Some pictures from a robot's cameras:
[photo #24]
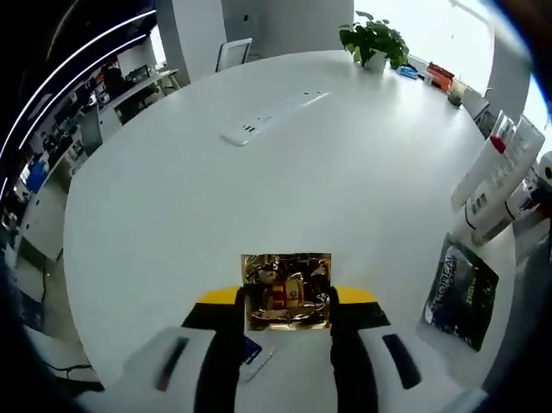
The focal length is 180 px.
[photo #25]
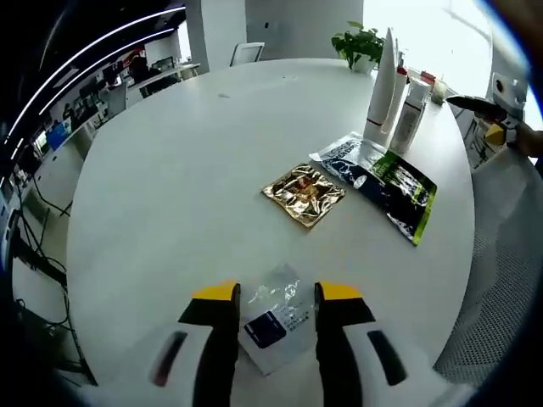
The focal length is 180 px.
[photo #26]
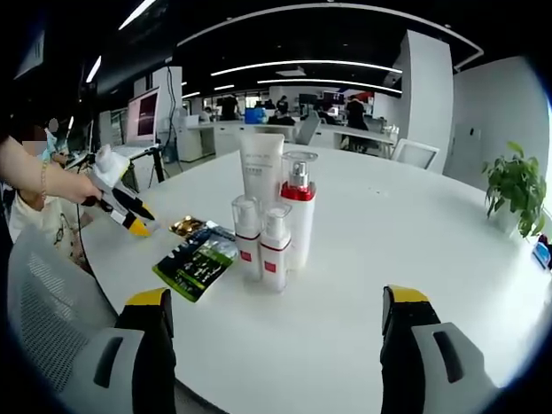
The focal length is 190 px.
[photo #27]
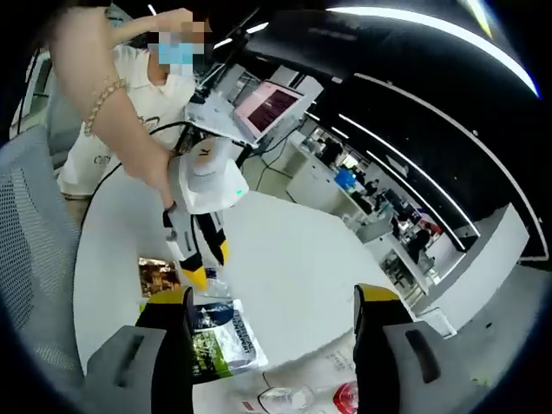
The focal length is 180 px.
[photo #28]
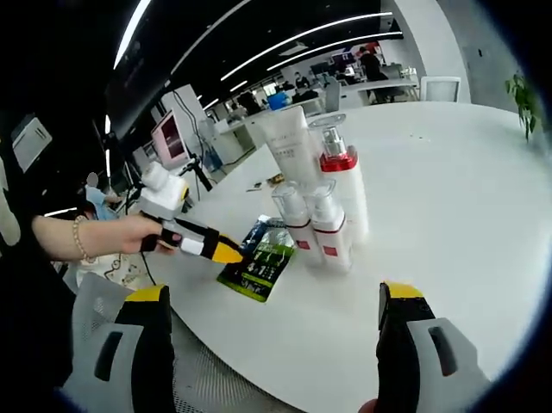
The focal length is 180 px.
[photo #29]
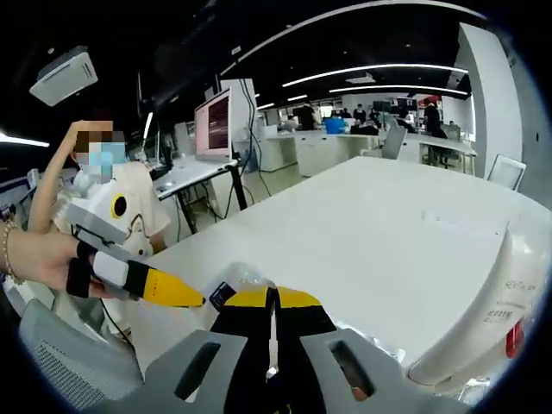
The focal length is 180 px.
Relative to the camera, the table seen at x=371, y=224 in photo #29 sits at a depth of 0.355 m.
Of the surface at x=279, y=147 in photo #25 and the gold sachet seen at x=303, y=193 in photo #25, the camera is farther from the surface at x=279, y=147 in photo #25.
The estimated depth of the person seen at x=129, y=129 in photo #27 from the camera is 0.137 m.
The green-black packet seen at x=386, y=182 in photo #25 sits 0.181 m from the camera.
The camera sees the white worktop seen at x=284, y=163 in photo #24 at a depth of 0.237 m.
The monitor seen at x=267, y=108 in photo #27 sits 0.610 m from the camera.
